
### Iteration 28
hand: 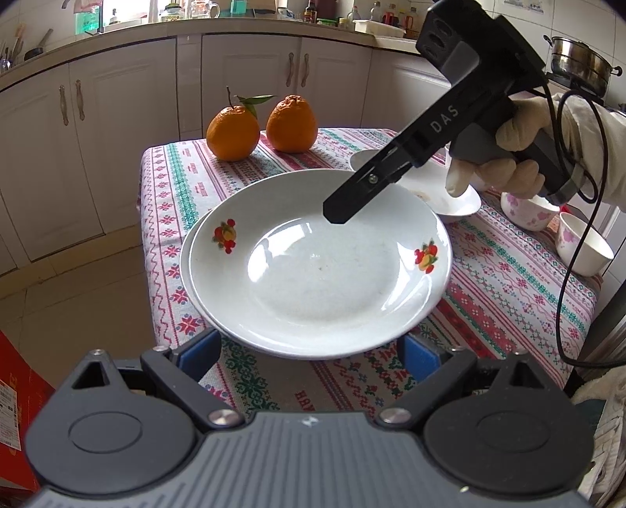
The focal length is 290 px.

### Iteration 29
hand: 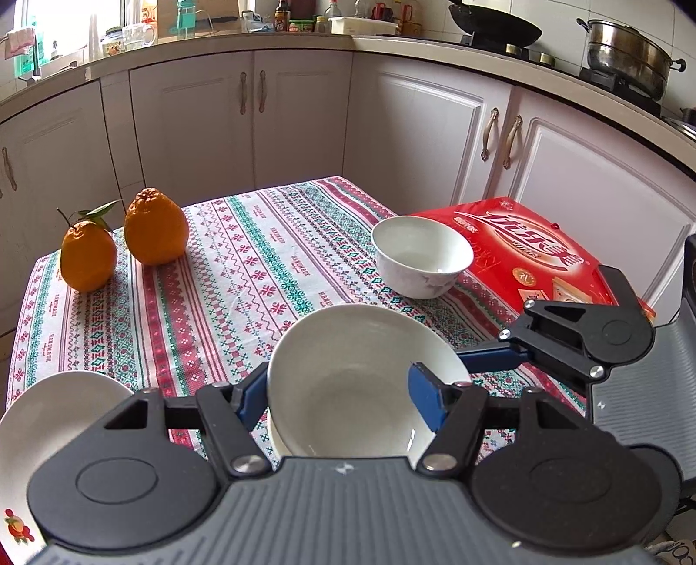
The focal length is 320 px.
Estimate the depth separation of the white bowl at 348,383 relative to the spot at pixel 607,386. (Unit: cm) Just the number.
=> 6.7
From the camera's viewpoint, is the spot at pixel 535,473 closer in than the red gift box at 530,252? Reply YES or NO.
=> YES
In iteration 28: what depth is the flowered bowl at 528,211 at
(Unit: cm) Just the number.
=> 32.6
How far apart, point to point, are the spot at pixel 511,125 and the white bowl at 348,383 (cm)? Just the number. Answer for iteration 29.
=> 76.6
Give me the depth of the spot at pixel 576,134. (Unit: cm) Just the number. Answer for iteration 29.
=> 51.4
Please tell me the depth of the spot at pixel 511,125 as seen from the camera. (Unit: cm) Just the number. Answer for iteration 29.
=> 63.7
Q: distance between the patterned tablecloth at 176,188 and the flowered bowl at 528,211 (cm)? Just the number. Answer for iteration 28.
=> 47.6
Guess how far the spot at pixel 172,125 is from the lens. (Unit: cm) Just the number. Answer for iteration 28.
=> 86.6
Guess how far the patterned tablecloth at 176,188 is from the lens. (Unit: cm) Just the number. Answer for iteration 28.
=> 32.4
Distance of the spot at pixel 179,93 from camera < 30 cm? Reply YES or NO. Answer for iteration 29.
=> NO
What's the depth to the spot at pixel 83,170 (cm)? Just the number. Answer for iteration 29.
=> 66.9
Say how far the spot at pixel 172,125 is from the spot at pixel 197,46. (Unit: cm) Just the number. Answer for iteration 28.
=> 29.9
